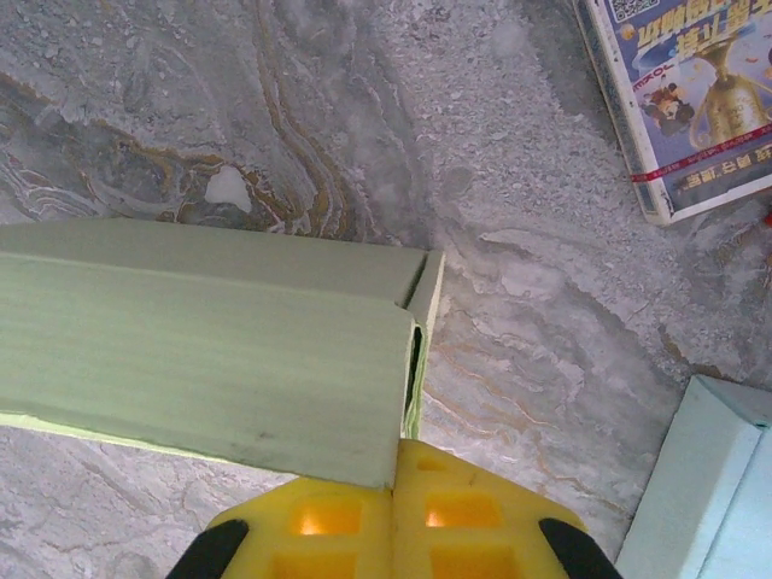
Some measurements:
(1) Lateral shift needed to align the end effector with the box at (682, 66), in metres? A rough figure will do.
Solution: 0.10 metres right.
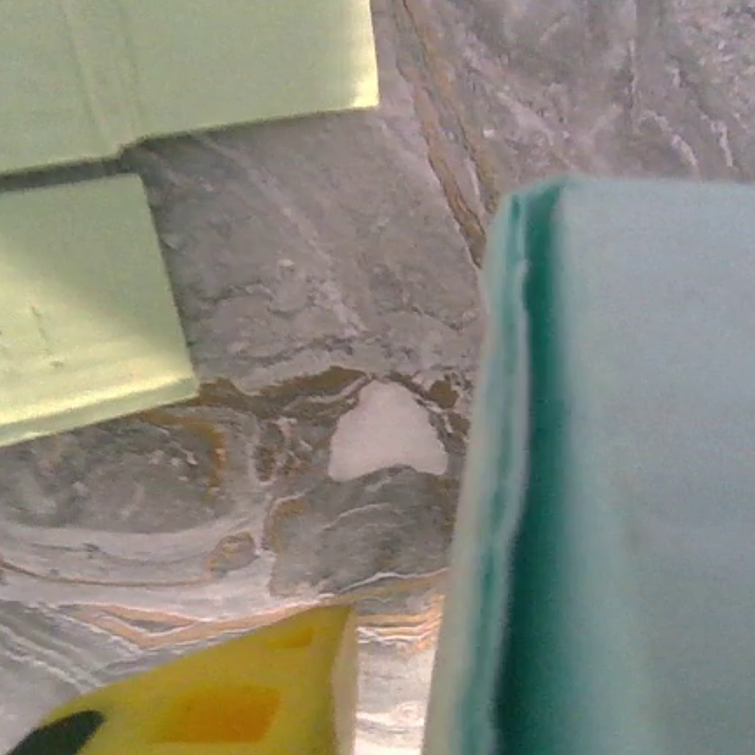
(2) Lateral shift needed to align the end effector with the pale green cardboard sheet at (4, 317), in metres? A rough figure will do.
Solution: 0.06 metres left.
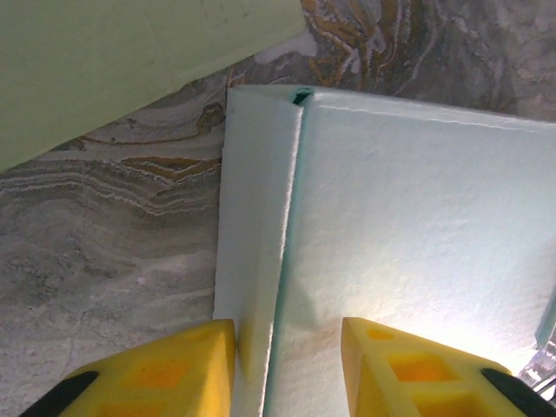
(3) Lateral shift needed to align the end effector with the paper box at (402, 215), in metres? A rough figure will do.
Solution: 0.03 metres right.
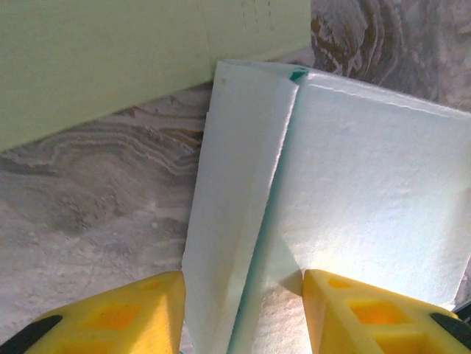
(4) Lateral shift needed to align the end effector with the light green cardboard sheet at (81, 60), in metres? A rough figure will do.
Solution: 0.05 metres left.
